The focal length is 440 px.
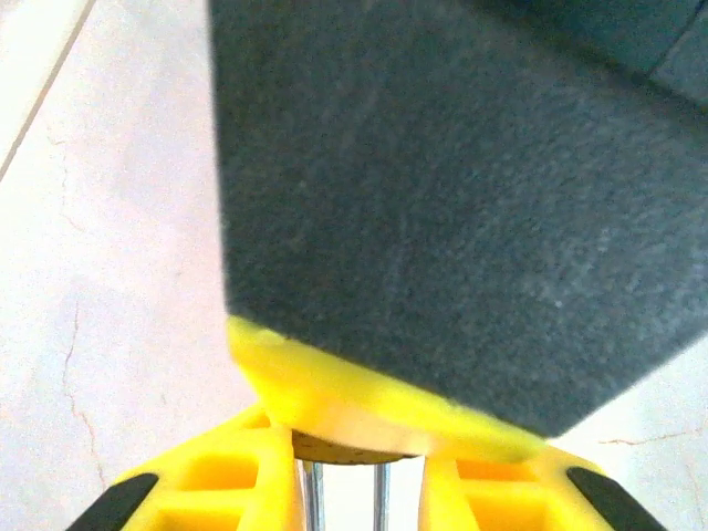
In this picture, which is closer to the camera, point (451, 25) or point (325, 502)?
point (451, 25)

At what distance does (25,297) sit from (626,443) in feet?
1.46

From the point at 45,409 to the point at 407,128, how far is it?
1.243ft

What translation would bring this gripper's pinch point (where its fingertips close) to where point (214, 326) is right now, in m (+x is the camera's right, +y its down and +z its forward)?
(-0.092, 0.005, 0.187)

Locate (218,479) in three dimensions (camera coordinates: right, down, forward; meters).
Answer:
(-0.022, 0.035, 0.071)

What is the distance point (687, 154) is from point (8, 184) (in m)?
0.59

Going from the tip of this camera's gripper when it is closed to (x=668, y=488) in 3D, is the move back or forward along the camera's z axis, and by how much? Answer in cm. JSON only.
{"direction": "forward", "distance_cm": 7.2}

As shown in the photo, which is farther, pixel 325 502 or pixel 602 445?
pixel 325 502

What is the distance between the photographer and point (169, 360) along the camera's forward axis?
0.934 ft

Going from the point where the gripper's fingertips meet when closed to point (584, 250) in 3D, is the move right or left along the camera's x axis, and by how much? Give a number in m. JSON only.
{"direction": "right", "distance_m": 0.017}

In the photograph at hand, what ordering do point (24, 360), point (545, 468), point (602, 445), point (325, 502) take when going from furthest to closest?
point (24, 360), point (325, 502), point (602, 445), point (545, 468)

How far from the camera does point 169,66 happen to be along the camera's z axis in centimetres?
42.4

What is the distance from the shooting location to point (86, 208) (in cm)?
38.8

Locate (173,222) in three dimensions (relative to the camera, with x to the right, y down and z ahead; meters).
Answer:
(-0.140, -0.032, 0.334)

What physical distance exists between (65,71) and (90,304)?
344 millimetres

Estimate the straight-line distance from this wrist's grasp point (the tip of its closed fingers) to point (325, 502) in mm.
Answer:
145

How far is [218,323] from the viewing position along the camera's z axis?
28.0cm

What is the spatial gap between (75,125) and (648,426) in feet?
1.78

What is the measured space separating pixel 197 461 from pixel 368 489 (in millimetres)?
162

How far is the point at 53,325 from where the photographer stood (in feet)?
1.13

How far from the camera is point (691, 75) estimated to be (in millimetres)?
37

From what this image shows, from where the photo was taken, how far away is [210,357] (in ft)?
0.89

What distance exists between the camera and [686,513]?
16.1 centimetres

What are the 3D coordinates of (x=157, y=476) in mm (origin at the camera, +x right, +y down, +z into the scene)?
(-29, 31, 64)

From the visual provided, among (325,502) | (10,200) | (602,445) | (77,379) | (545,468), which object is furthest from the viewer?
(10,200)

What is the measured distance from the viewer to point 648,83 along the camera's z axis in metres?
0.04

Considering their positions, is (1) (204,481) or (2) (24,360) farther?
(2) (24,360)
